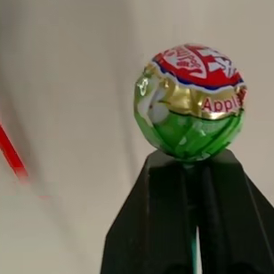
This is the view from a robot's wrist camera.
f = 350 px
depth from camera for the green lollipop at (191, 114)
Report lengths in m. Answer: Seen from the camera, the green lollipop at (191, 114) lies at a depth of 0.074m.
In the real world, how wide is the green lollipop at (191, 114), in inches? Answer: For the green lollipop at (191, 114), the width is 1.0in.
